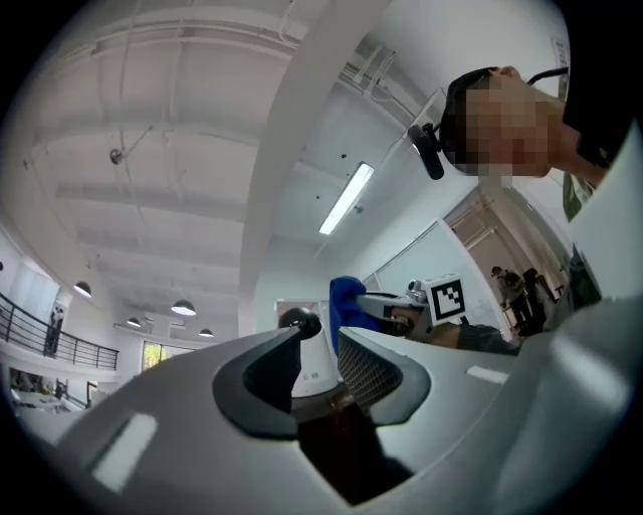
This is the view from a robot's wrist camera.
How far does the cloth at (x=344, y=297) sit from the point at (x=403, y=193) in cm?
286.9 centimetres
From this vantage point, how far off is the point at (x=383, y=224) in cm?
272.3 centimetres
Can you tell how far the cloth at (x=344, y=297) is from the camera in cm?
24.2 centimetres
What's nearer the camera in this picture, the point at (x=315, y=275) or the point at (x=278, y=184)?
the point at (x=278, y=184)
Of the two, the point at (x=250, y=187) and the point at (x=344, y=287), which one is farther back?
the point at (x=250, y=187)
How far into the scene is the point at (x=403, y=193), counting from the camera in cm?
243.4 centimetres
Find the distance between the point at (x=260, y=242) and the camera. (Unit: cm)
117.8 centimetres
